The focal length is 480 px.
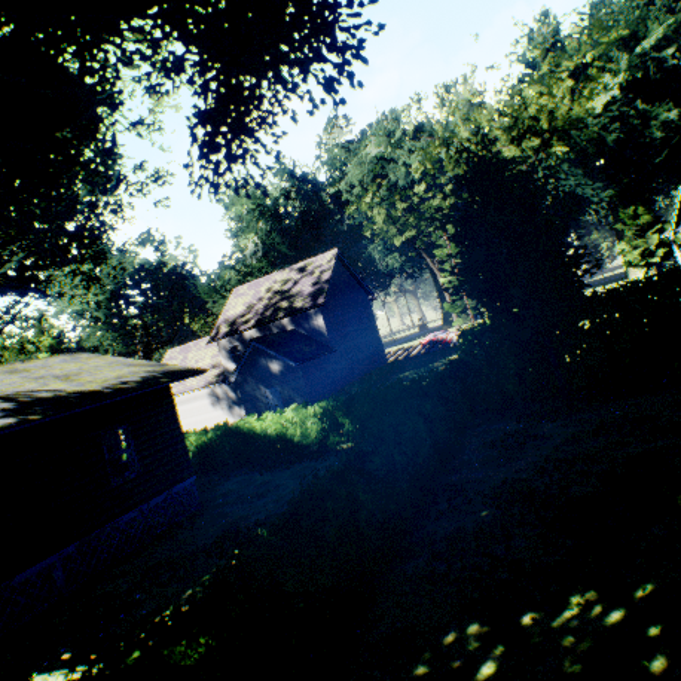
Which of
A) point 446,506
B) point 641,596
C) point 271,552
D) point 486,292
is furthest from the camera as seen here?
point 486,292

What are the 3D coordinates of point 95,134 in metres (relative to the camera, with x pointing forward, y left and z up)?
(16.41, 8.80, 7.41)

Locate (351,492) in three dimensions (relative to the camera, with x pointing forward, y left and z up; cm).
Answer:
(835, -18, -253)

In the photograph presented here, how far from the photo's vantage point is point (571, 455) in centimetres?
1156

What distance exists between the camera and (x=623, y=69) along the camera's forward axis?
50.6 m

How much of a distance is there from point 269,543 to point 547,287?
1034 centimetres

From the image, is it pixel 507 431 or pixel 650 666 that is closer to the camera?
pixel 650 666

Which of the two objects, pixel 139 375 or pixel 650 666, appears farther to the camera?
pixel 139 375

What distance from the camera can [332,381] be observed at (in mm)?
34415

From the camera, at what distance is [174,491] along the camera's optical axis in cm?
1645

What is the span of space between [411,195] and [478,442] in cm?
5838

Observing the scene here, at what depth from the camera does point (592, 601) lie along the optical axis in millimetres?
6492

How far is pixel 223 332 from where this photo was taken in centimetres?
3973

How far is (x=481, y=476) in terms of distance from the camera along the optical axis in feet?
39.6

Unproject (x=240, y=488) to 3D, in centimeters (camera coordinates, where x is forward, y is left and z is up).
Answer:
(1809, 368, -532)

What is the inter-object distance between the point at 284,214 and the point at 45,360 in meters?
63.5

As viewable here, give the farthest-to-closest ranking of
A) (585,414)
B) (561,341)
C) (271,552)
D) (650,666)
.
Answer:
(561,341) > (585,414) > (271,552) > (650,666)

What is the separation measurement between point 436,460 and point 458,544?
3350 millimetres

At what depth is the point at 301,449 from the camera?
66.5ft

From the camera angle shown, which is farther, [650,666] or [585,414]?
[585,414]

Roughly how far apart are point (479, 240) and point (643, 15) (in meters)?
57.3

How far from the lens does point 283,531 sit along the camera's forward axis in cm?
747

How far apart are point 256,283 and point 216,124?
98.3ft
